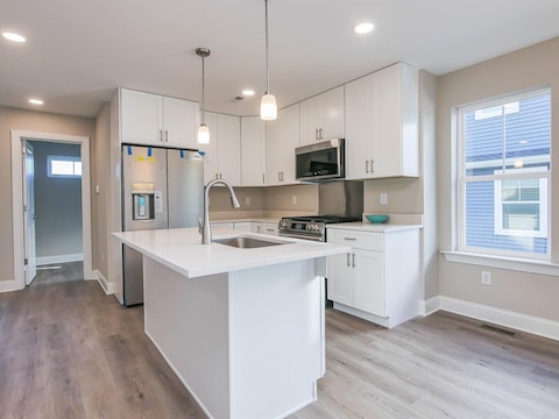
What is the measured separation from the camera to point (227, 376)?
158 cm

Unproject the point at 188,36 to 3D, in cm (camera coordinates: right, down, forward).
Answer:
(-71, -134, 255)

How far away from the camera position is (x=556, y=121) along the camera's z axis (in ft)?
8.79

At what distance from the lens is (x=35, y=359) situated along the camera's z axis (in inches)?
97.0

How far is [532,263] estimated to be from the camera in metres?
2.79

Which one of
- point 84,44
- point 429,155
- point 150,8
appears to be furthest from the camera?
point 429,155

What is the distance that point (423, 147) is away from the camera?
3273 millimetres

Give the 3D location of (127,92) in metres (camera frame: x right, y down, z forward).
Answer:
(-1.69, -1.30, 3.65)

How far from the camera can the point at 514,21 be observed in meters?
2.41

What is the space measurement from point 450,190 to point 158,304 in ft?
9.69

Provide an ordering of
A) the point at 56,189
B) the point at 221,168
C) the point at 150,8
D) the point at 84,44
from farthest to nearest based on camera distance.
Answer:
the point at 56,189
the point at 221,168
the point at 84,44
the point at 150,8

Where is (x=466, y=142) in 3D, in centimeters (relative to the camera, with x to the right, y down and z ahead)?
(191, -68, 335)

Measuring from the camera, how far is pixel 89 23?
235 centimetres

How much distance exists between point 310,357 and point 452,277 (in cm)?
219

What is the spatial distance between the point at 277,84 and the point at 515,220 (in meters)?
2.71

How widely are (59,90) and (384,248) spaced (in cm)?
384

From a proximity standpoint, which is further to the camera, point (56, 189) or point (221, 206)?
point (56, 189)

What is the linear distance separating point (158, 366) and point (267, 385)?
105 cm

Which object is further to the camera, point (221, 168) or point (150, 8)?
point (221, 168)

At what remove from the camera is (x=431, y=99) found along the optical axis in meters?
3.38

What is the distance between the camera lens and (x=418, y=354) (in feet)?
8.03

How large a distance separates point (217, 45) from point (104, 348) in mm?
2618

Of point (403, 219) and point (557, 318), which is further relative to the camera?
point (403, 219)
